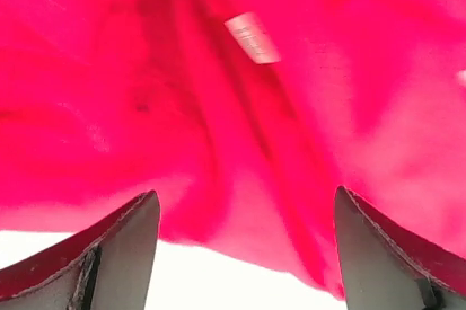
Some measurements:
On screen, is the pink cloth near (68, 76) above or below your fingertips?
above
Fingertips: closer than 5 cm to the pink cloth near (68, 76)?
no
